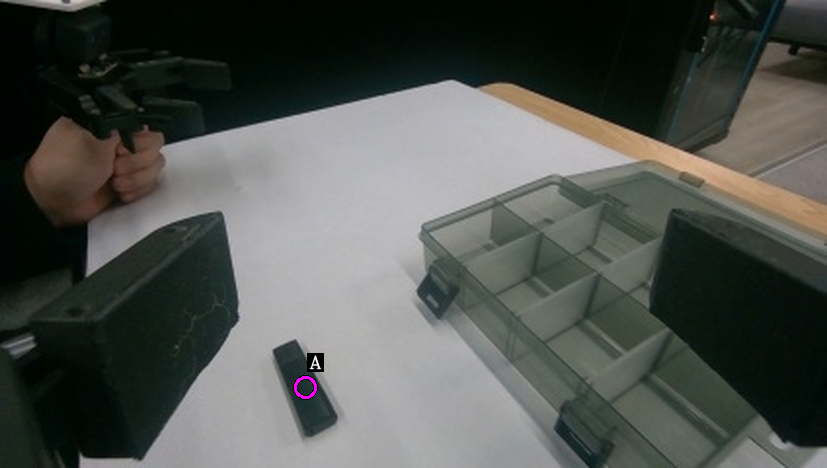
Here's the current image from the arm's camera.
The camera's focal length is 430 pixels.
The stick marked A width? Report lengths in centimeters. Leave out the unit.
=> 1.6
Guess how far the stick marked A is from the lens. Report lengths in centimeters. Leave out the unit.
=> 23.3
